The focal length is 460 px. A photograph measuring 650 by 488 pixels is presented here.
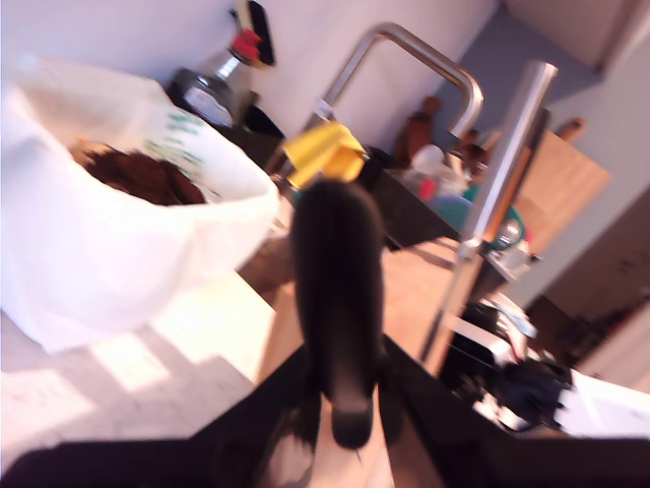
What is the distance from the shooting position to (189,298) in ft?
1.804

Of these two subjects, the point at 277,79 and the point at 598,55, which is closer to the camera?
the point at 277,79

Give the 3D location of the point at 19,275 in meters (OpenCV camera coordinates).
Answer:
(-0.231, 0.016, 0.338)

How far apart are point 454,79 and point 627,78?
0.895 meters

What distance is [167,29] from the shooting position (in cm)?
52.0

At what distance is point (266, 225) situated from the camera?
47.5cm

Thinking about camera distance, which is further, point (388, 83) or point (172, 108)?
point (388, 83)

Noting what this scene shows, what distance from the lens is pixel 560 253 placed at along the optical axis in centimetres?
140.8

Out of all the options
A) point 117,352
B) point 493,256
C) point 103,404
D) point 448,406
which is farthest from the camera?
point 493,256

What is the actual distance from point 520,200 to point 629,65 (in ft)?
1.494

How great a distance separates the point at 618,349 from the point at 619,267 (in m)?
1.089

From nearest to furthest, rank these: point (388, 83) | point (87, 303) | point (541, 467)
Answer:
1. point (541, 467)
2. point (87, 303)
3. point (388, 83)

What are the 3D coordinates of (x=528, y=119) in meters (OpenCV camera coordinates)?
(0.124, -0.087, 0.299)

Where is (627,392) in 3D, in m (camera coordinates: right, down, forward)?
(0.320, 0.154, 0.509)

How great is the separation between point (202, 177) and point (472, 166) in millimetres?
996

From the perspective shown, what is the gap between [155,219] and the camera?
0.318m

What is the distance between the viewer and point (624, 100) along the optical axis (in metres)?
1.279

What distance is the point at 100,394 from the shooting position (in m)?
0.381

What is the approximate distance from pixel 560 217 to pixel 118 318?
1.249 metres

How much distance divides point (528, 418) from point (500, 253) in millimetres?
512

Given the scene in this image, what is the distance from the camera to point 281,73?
0.737 m

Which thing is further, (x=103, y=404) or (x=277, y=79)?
(x=277, y=79)

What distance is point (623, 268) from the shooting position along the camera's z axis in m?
3.880
